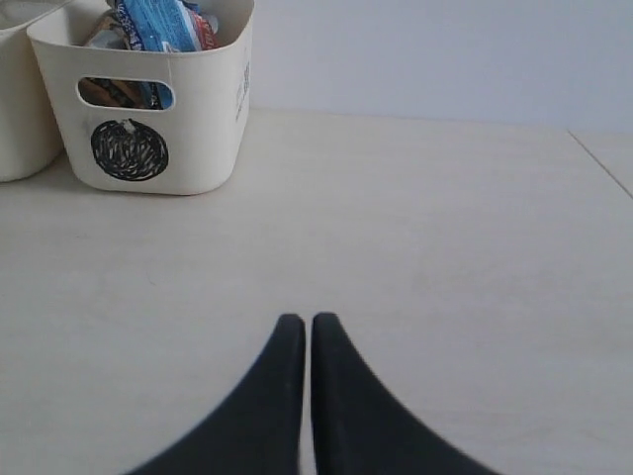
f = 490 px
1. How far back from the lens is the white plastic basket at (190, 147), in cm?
44.0 cm.
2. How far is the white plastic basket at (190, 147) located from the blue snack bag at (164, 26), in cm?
14.3 cm.
